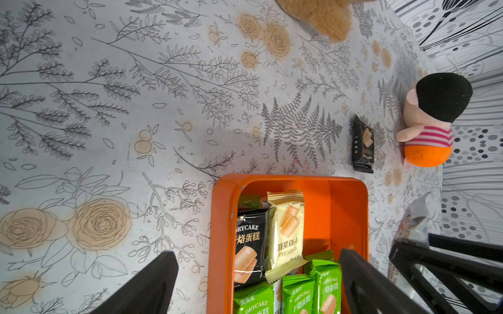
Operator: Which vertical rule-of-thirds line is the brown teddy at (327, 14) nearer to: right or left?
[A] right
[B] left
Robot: [A] right
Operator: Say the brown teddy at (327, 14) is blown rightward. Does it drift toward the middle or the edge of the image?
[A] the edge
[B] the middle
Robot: [A] the edge
